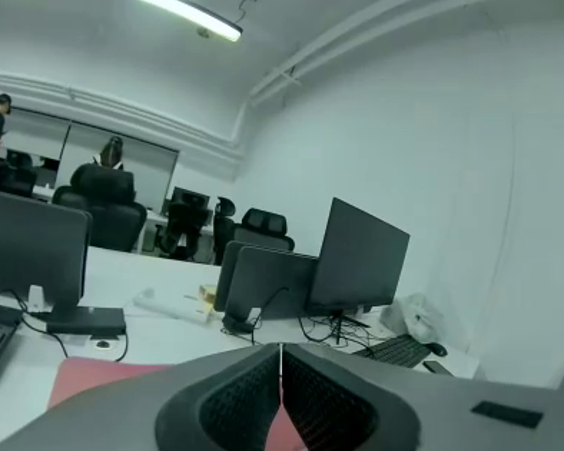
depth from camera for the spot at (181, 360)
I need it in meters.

0.397 m.

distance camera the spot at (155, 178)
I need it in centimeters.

315.3 cm.

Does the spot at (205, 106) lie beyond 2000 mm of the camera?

Yes.

